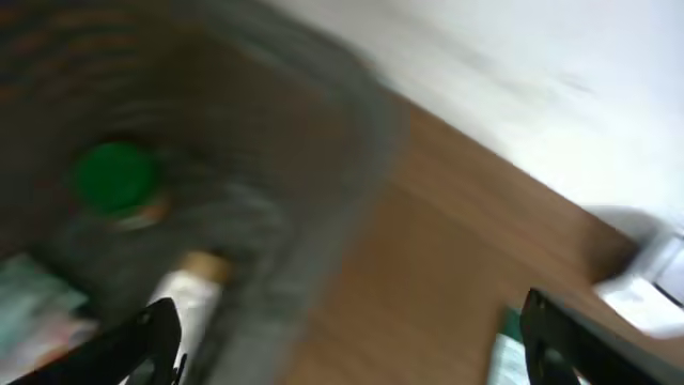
Which way does the round green lid travel if it's shoved inward, toward the photo's middle, right or left?
A: right
B: left
A
Where should a robot be, right or left of the round green lid, to pull it away from the side edge of the picture it's nearest?
A: left
B: right
B
